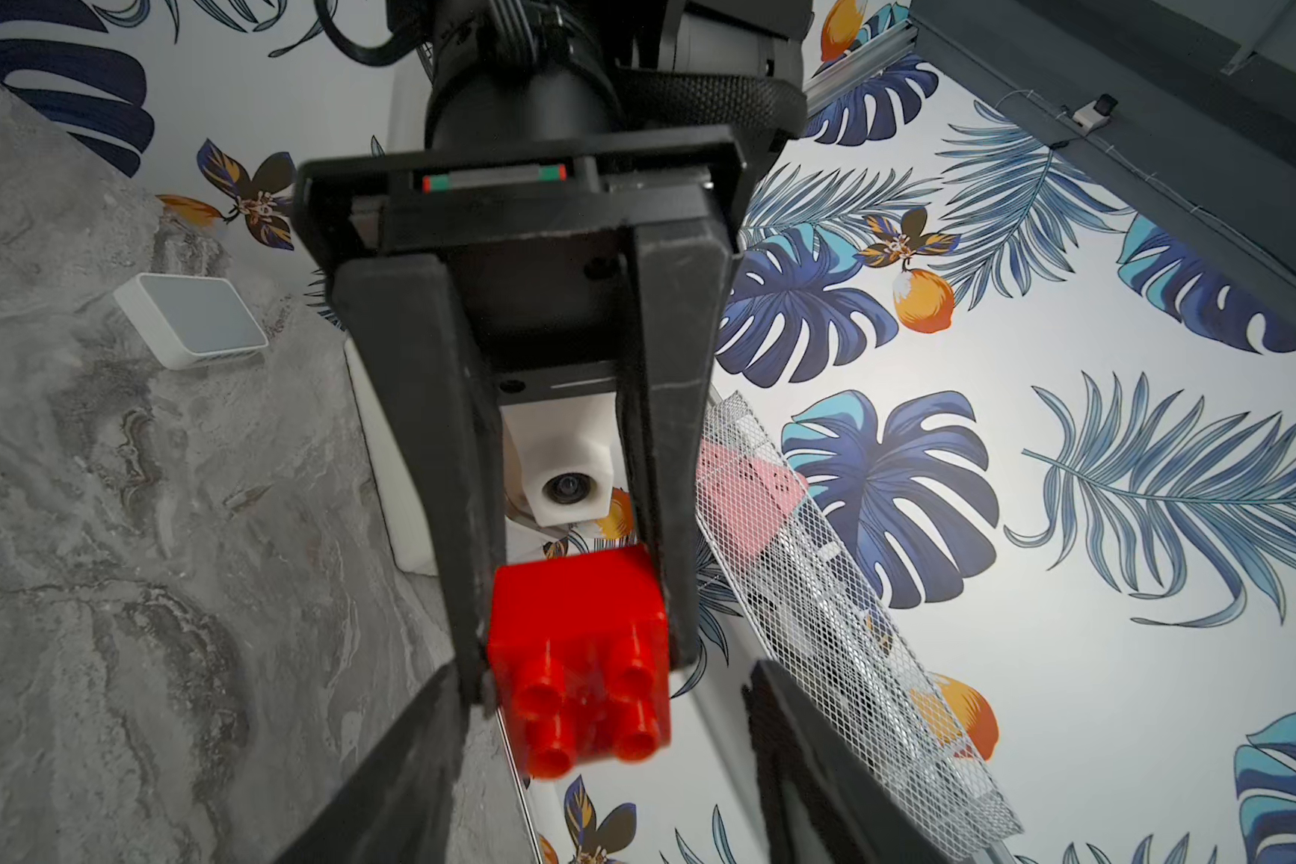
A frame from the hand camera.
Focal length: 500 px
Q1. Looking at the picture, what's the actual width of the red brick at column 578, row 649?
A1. Around 33 millimetres

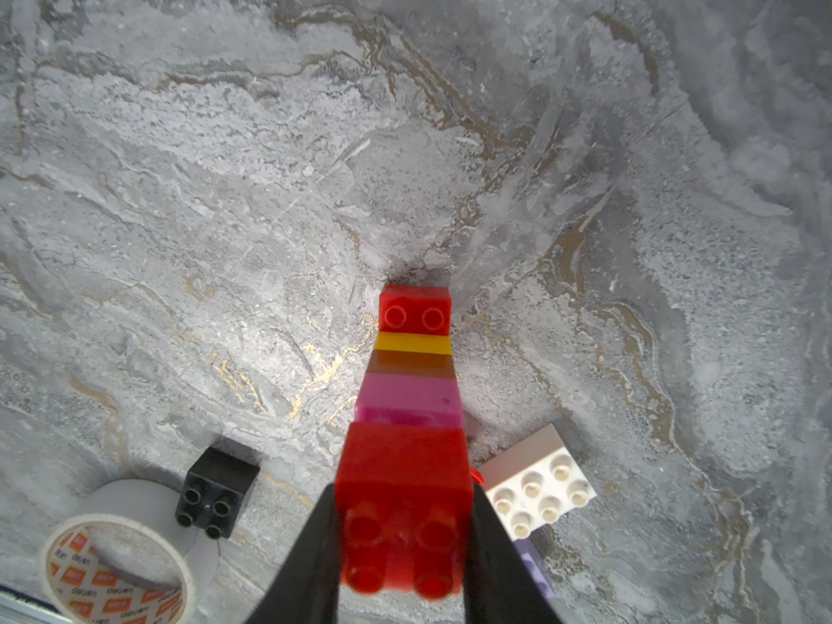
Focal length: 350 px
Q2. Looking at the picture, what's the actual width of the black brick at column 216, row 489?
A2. Around 30 millimetres

